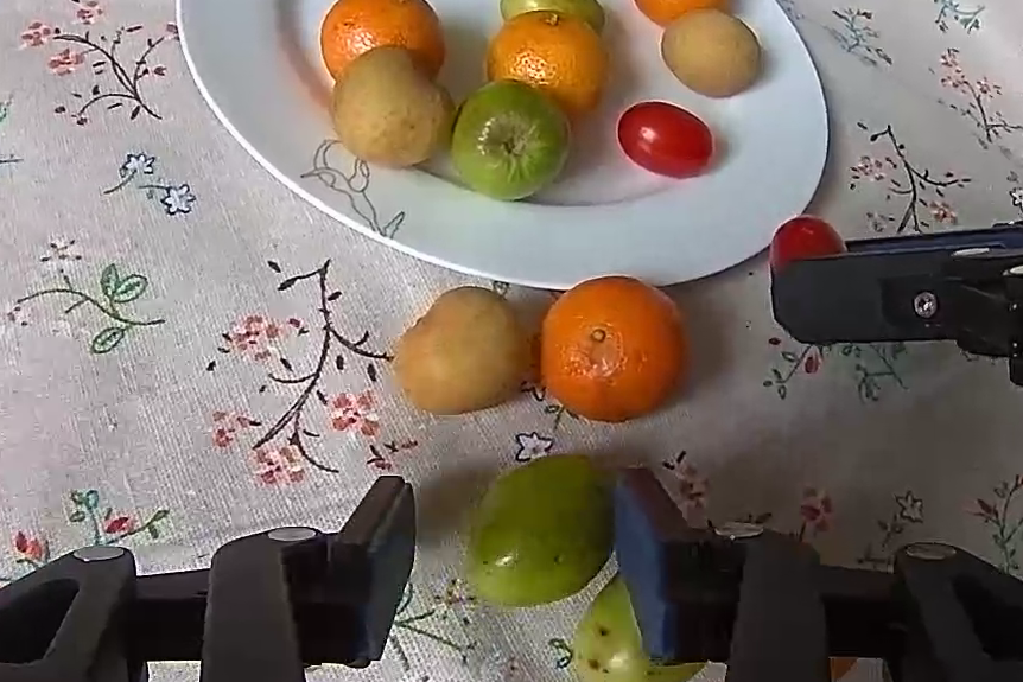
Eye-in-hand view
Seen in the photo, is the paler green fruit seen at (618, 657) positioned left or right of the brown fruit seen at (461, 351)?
right
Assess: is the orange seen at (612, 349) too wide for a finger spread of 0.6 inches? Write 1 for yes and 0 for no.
1
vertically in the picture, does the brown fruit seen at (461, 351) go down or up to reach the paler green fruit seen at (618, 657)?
down
